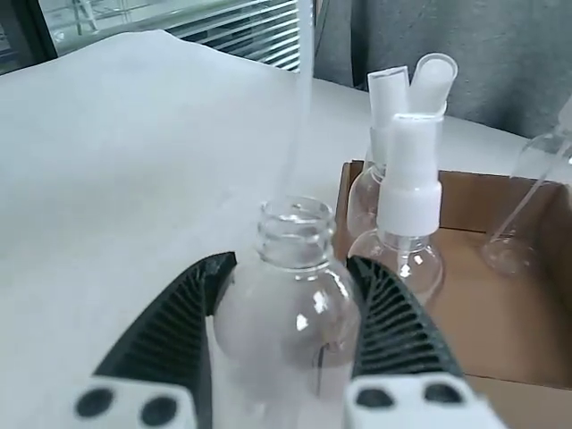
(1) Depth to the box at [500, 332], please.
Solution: 26.5 centimeters
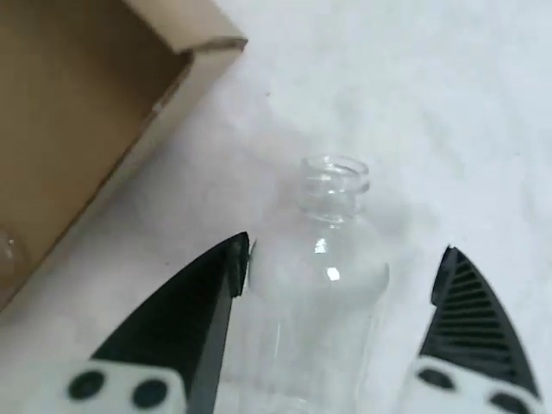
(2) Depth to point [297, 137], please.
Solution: 12.8 centimeters
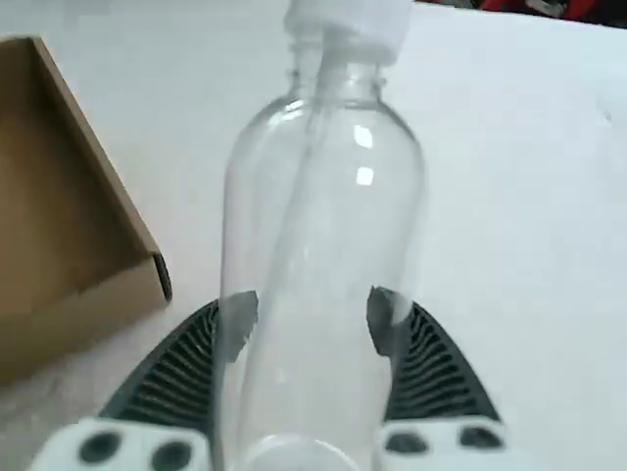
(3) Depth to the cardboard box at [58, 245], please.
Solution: 23.5 centimeters
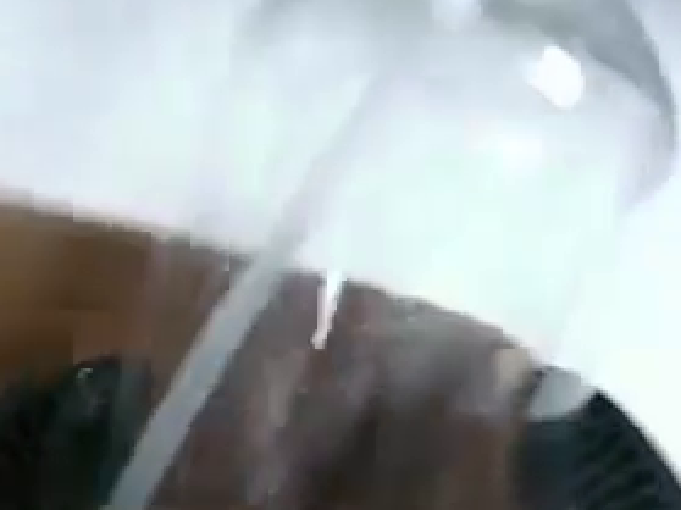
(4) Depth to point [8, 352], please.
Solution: 14.8 centimeters
